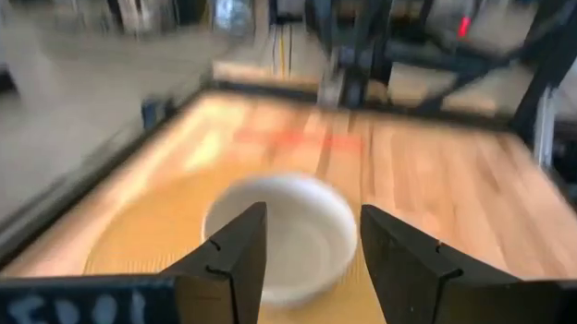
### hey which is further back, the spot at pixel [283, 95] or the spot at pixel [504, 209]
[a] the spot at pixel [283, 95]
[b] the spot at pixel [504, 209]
a

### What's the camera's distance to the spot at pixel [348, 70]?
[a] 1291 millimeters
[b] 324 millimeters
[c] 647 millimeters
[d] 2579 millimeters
c

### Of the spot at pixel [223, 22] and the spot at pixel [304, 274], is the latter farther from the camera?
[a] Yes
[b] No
b

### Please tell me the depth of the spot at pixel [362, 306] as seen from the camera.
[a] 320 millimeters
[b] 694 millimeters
a

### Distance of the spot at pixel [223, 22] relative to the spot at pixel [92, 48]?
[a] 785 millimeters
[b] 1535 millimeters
b

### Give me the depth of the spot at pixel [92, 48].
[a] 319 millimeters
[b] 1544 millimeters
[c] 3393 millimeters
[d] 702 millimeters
c

